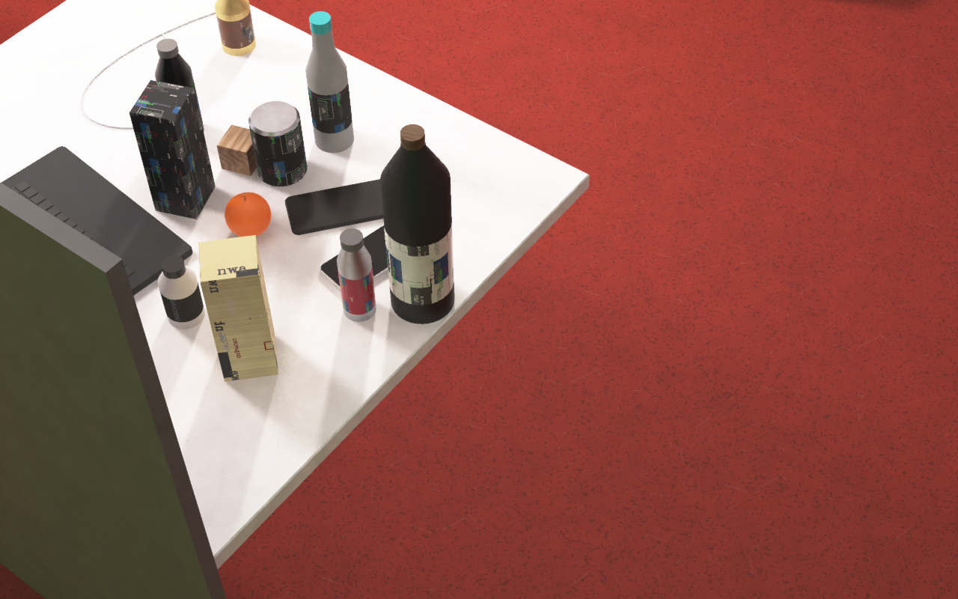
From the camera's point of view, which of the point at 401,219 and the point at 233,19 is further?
the point at 233,19

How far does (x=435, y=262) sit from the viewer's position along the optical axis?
1794 millimetres

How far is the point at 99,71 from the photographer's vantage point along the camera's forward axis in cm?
222.0

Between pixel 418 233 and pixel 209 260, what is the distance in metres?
0.261

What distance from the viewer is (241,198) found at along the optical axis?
1.954m

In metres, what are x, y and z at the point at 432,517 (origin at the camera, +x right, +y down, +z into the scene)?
(-0.079, 0.373, 2.385)

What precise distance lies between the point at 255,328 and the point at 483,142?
53.7 centimetres

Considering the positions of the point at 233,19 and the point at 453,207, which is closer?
the point at 453,207

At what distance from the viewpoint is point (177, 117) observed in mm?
1875

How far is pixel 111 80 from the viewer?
7.252 feet

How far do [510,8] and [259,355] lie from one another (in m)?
1.708

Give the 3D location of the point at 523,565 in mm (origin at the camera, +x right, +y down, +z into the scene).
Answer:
(74, 445, 2322)

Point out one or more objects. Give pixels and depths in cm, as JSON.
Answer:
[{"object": "block", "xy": [237, 151], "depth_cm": 203.5}, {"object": "bottle", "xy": [418, 230], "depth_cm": 174.0}]

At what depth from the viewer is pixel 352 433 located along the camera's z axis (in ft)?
8.198

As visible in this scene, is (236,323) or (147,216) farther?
(147,216)

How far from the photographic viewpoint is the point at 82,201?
2020 mm

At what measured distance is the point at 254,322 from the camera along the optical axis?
68.54 inches

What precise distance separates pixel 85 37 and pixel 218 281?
0.804m
